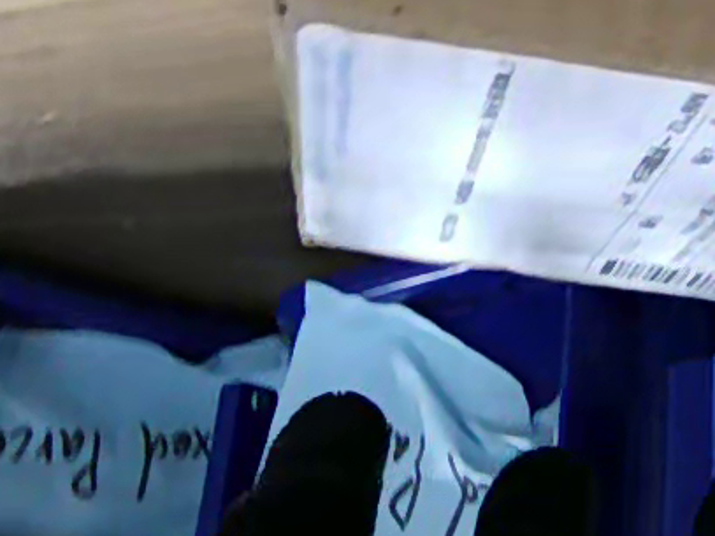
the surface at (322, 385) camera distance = 318 mm
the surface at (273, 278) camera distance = 361 mm
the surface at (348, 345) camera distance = 316 mm
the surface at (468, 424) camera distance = 271 mm
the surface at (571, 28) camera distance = 107 mm
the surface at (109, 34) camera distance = 213 mm
